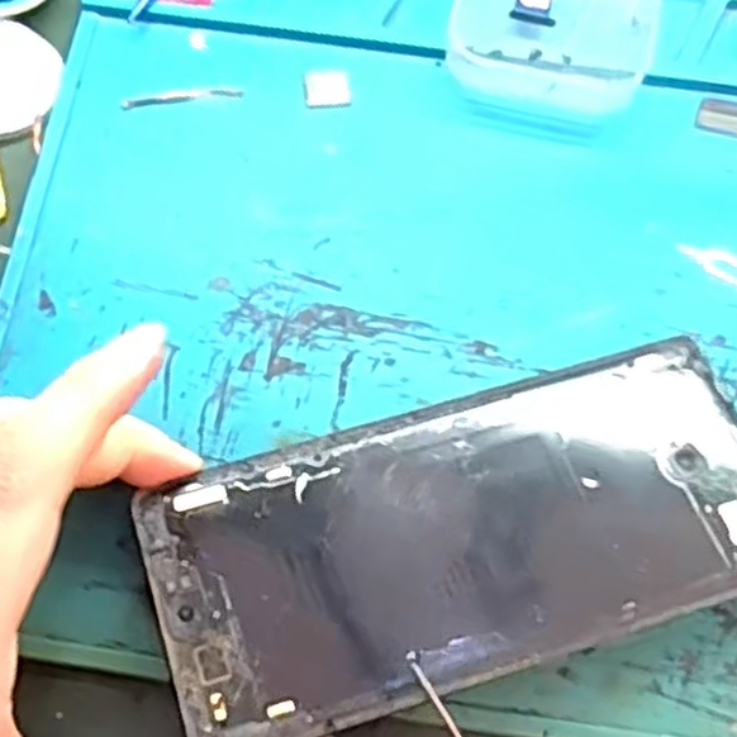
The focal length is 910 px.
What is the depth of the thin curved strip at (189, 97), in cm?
29.1
